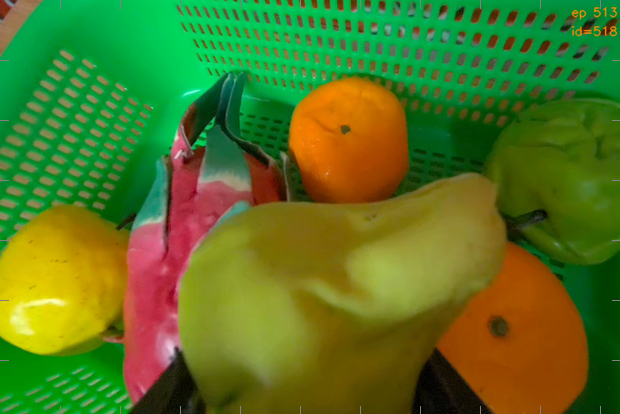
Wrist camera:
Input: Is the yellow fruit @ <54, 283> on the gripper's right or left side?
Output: Left.
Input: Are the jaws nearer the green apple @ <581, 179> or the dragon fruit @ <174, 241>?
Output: The dragon fruit.
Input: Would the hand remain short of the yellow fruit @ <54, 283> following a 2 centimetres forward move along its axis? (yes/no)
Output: Yes.
